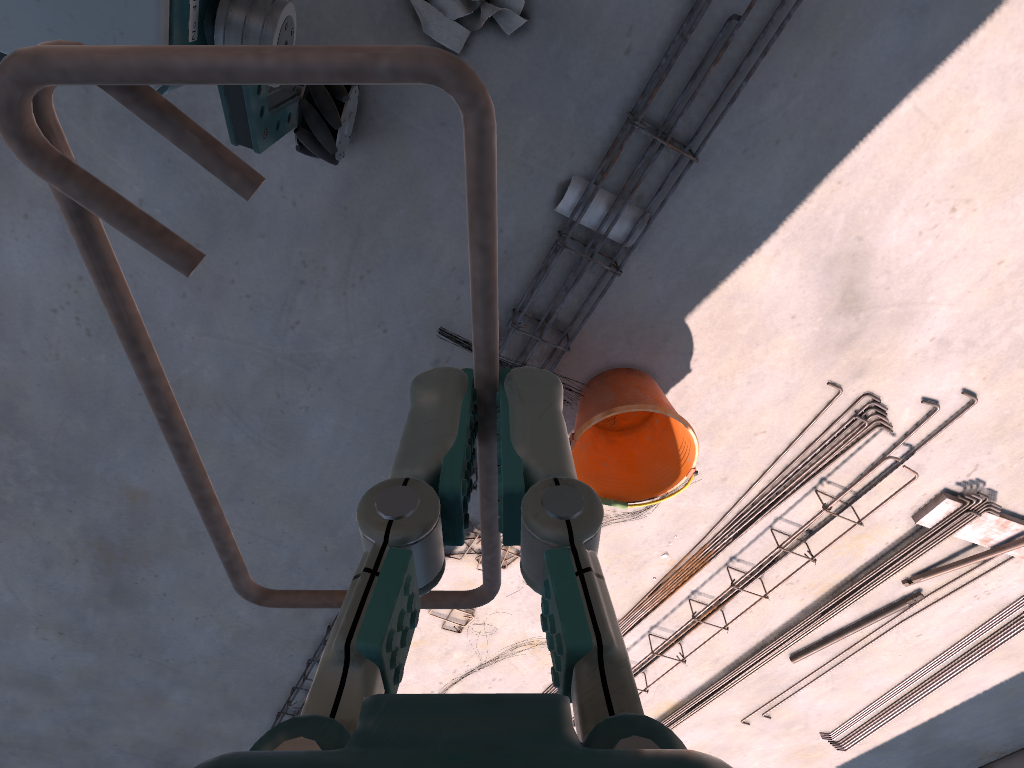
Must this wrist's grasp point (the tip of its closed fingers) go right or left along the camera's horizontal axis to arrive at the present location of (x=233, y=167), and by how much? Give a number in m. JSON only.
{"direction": "left", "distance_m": 0.039}

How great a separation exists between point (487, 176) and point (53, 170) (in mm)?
65

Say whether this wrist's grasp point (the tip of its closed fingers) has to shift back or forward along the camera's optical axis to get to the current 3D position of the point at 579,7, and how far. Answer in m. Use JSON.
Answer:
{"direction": "forward", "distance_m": 0.844}

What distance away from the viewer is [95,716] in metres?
2.39

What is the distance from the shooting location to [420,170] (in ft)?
3.66

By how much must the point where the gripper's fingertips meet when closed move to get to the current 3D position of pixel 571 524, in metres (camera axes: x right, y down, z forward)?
(0.014, 0.012, -0.030)

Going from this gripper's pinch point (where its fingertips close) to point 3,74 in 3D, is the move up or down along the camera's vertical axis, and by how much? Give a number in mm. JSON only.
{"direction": "up", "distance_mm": 52}

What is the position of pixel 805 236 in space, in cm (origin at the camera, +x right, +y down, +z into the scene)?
(58.0, -29.2, 119.5)

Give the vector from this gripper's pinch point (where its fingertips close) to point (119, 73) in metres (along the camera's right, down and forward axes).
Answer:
(-0.049, -0.052, -0.037)

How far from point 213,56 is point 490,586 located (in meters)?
0.13

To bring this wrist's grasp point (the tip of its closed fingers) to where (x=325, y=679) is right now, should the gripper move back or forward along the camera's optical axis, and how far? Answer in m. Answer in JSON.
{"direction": "back", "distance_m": 0.044}

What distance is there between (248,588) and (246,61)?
5.24 inches

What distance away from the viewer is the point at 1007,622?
6.584ft

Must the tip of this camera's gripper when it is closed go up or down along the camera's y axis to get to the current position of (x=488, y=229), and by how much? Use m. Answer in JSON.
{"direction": "up", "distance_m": 0.035}

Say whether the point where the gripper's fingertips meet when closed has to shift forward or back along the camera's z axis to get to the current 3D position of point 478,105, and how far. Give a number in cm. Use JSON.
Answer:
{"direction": "back", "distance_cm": 3.3}

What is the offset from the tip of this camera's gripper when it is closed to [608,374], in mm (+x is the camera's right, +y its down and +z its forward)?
(223, -31, 1244)

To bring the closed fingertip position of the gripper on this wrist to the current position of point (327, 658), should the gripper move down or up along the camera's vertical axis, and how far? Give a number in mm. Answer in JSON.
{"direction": "down", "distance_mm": 26}

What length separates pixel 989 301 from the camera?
1.28m

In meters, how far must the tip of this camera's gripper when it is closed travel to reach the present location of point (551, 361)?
1.26

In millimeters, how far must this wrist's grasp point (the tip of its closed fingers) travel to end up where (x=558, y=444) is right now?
19
